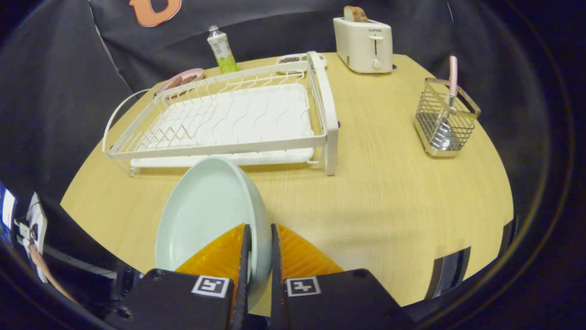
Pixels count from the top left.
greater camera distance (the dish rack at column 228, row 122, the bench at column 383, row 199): dish rack
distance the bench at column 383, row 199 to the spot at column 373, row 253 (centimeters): 8.5
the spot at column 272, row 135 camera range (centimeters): 33.1
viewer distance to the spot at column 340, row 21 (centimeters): 37.6
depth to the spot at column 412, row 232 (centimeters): 19.7
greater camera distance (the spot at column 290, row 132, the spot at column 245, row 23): spot at column 245, row 23
